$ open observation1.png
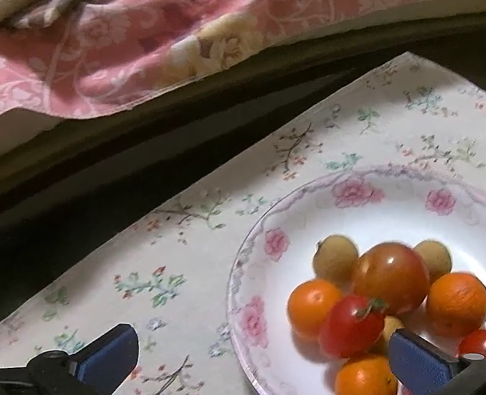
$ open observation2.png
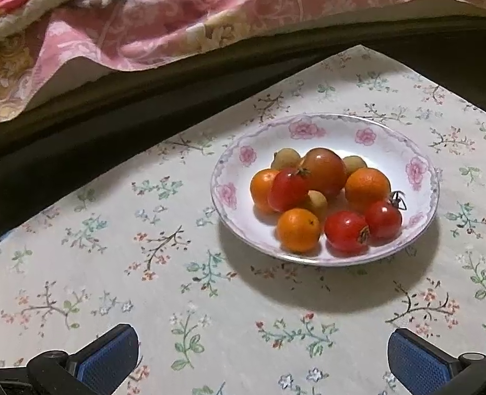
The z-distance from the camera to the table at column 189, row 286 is 28.4 cm.
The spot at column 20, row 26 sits 33.2 cm from the camera.
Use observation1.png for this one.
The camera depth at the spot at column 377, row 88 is 34.1 cm.
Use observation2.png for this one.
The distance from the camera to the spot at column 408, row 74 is 48.6 cm.
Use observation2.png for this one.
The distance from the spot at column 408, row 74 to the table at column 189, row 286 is 41.1 cm.
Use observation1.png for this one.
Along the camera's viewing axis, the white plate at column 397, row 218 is 24.5 cm out.
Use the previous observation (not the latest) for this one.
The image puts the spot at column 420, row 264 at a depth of 18.8 cm.
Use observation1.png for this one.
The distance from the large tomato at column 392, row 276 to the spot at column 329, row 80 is 21.0 cm.
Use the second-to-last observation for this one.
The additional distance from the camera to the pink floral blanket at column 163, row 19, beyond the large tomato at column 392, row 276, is 8.2 cm.
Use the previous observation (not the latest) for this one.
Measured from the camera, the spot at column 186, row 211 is 29.7 cm away.
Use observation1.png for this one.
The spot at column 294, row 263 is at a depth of 23.5 cm.
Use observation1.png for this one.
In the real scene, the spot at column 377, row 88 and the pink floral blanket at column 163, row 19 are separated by 20.0 cm, point to point.
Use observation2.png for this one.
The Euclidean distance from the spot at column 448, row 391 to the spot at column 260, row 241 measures 21.4 cm.
